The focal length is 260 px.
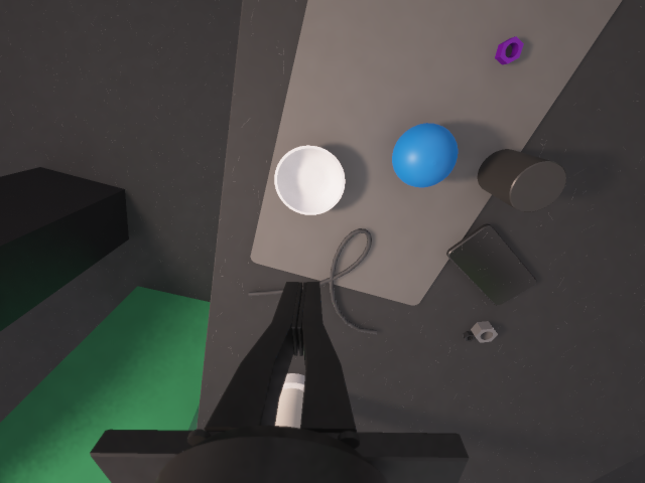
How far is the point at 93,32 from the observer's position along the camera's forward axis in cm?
95.6

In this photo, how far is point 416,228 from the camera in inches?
14.40

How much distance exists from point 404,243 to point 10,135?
171.7 cm

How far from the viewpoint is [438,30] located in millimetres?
260

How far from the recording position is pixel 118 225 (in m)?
1.262

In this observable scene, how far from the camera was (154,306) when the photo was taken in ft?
4.725

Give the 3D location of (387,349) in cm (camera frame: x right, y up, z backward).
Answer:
(12.2, -20.3, -49.1)

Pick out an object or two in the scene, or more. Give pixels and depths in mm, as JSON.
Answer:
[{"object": "nut", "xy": [515, 50], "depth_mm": 262}, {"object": "ball", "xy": [424, 155], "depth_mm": 256}, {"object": "bowl", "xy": [309, 180], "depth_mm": 331}, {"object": "cylinder", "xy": [522, 179], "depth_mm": 261}]

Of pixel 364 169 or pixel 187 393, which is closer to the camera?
pixel 364 169

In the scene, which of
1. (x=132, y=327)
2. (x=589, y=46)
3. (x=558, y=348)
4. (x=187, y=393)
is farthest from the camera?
(x=132, y=327)

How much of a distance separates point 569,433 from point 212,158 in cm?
146.2

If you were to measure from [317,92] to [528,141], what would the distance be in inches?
10.00

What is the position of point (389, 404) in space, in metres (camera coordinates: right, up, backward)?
(0.148, -0.358, -0.577)

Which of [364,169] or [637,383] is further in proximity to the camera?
[637,383]

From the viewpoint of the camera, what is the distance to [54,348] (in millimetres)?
1814

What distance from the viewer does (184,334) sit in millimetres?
1349

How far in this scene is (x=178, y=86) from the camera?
3.388 feet

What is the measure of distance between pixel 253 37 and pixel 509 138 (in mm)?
305
